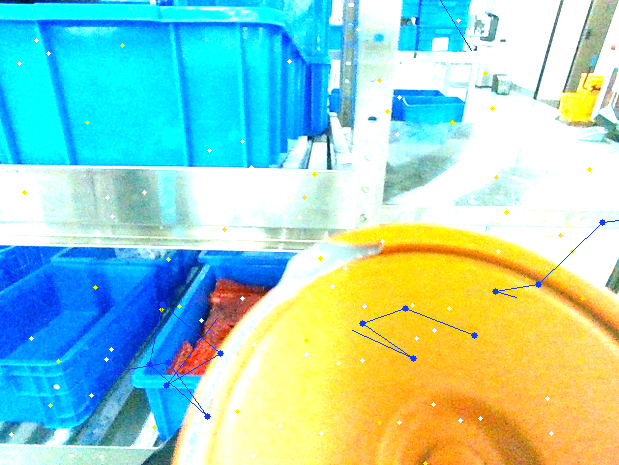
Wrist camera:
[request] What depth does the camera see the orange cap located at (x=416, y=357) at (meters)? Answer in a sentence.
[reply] Its depth is about 0.116 meters.
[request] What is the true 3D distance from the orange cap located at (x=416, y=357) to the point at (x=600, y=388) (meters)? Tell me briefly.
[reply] Straight line: 0.047 meters.
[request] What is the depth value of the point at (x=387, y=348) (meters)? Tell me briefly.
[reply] 0.118 meters from the camera.
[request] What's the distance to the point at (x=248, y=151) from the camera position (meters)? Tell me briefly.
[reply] Estimated at 0.426 meters.
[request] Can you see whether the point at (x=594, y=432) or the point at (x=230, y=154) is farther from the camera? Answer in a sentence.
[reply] The point at (x=230, y=154) is deeper.
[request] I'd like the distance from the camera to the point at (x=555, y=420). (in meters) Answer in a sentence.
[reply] I'd estimate 0.102 meters.
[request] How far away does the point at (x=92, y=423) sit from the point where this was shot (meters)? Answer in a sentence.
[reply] I'd estimate 0.777 meters.
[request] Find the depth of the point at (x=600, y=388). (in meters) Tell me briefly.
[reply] Estimated at 0.102 meters.
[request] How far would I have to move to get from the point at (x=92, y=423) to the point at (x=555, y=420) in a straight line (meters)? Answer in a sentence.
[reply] It's about 0.907 meters.
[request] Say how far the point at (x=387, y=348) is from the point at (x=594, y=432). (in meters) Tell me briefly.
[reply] 0.055 meters
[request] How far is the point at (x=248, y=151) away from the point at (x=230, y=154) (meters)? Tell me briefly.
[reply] roughly 0.020 meters
